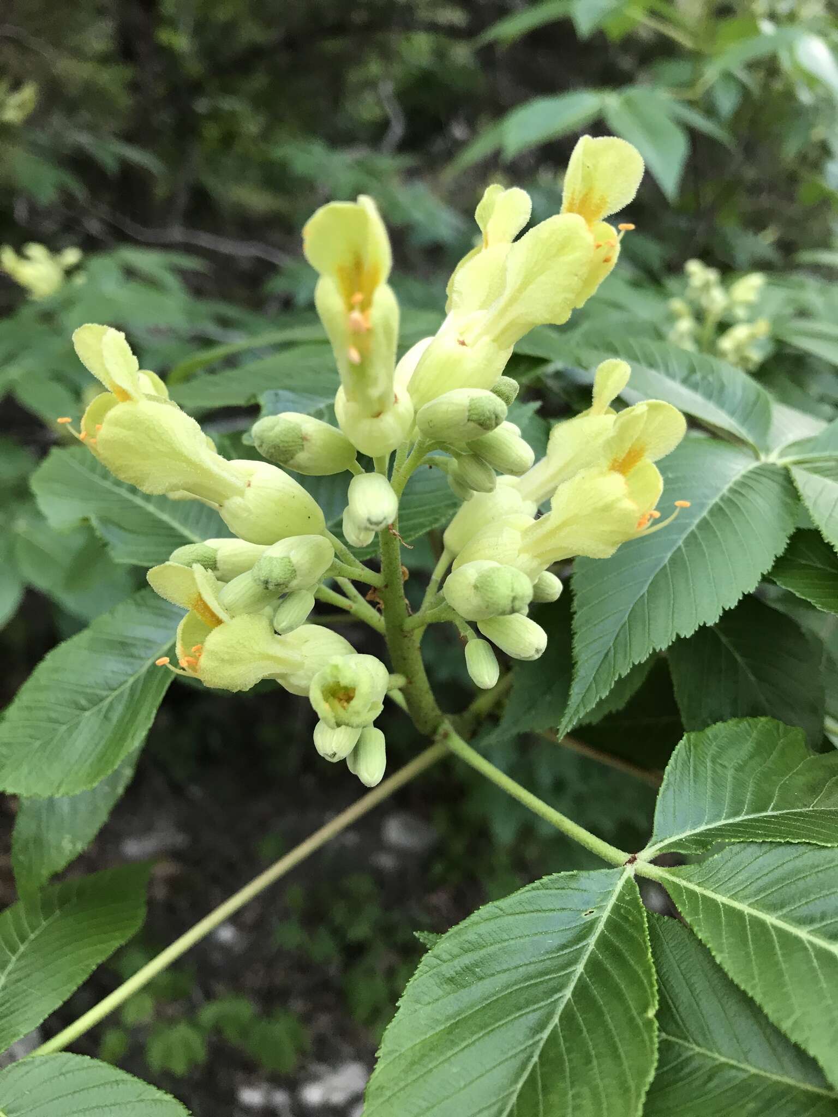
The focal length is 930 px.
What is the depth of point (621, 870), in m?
0.116
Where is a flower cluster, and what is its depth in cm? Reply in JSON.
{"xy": [412, 422], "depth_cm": 11.1}
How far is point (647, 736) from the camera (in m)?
0.162
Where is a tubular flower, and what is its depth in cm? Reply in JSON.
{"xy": [359, 319], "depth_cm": 9.3}
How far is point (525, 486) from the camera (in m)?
0.125
